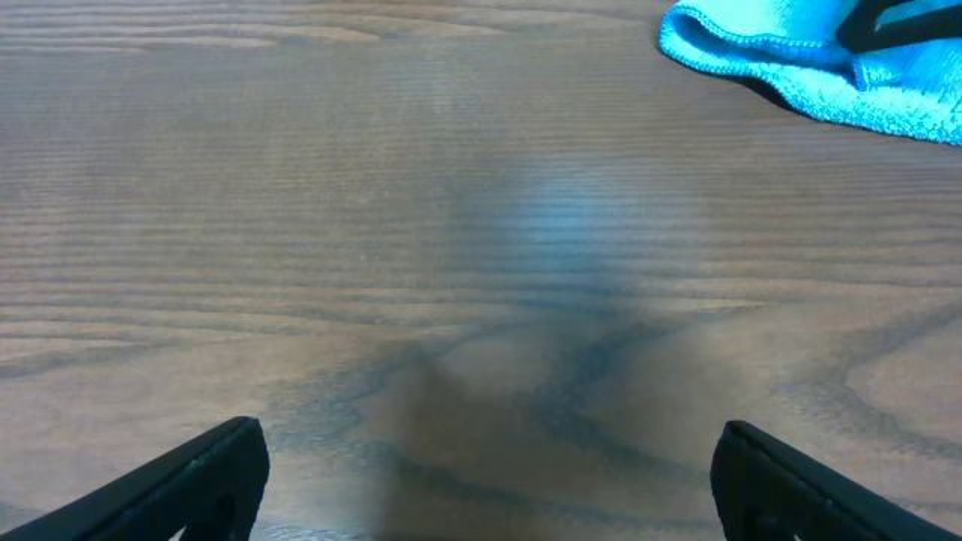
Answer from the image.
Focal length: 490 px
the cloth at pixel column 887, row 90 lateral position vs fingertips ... 21.1 cm right
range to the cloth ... 25.2 cm
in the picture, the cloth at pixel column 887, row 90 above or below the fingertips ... above
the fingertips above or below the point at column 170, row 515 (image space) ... above
